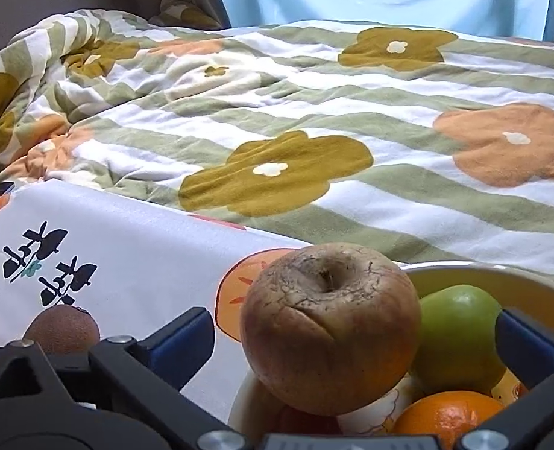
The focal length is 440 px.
Pixel <439, 25> and the orange at <450, 414> differ in depth, and the closer of them is the orange at <450, 414>.
Taking depth into account, the flowered striped quilt at <405, 149> and the wrinkled brown apple at <330, 324> are 58 cm apart.
The range from the camera to the green apple at <457, 335> is 17 cm.
The flowered striped quilt at <405, 149> appears at a camera distance of 68 cm.
